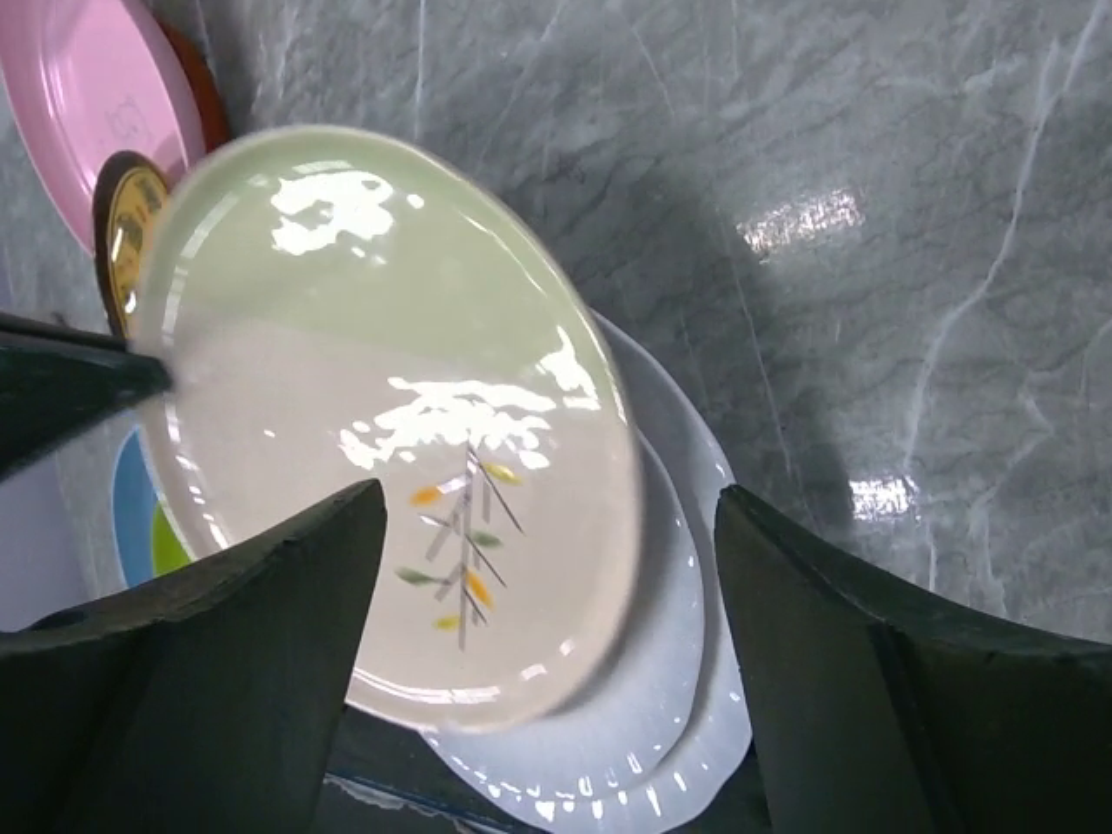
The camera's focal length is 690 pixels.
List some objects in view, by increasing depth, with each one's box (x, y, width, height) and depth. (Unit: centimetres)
white plate: [481, 314, 271, 520]; 20.5 cm
white plate: [426, 440, 279, 361]; 22.4 cm
brown bowl: [160, 21, 71, 132]; 37.6 cm
black and gold lid: [94, 151, 75, 186]; 40.5 cm
blue bowl: [111, 429, 47, 158]; 42.7 cm
pink plate: [0, 0, 205, 252]; 43.0 cm

